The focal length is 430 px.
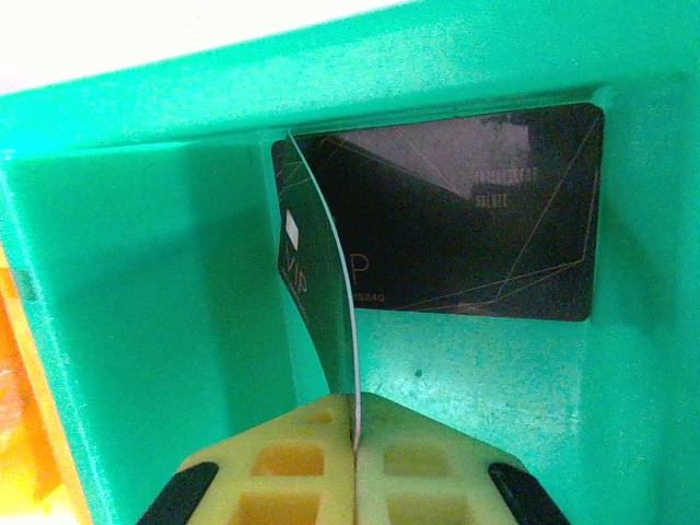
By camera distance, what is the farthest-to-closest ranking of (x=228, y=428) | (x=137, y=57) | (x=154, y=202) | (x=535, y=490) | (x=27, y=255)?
(x=137, y=57), (x=228, y=428), (x=154, y=202), (x=27, y=255), (x=535, y=490)

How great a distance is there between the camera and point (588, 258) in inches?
4.03

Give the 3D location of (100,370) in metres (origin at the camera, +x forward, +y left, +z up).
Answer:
(0.091, 0.053, -0.023)

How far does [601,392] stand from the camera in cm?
11.3

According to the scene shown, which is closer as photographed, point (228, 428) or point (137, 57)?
point (228, 428)

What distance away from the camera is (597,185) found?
0.317 ft

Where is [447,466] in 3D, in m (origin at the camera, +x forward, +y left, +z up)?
(0.066, -0.015, -0.031)

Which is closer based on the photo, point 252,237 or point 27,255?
point 27,255

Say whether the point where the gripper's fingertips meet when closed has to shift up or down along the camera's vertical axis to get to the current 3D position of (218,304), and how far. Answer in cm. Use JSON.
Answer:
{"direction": "up", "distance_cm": 2.2}

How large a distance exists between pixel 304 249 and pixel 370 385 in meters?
0.056

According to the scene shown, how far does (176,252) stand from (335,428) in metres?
0.060

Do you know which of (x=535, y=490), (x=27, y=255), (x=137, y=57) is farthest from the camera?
(x=137, y=57)

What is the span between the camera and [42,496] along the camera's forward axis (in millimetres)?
192

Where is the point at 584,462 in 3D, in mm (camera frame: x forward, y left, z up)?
(123, -68, -58)

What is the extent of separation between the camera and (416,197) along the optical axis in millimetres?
115

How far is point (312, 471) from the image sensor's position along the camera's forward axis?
7.0 centimetres

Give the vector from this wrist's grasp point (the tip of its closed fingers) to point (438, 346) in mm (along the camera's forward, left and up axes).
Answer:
(36, -26, 8)

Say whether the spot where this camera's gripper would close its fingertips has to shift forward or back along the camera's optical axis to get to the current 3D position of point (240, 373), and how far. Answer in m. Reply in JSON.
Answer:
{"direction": "forward", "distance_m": 0.033}

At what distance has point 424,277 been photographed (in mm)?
121

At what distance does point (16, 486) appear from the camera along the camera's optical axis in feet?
0.610

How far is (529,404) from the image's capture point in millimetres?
125

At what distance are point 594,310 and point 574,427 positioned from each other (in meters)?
0.037

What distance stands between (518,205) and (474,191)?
0.44 inches

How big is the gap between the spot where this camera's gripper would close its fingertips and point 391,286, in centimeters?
4.4

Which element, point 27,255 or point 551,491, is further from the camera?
point 551,491

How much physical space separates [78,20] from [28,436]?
17.4 cm

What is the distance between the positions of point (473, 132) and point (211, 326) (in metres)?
0.085
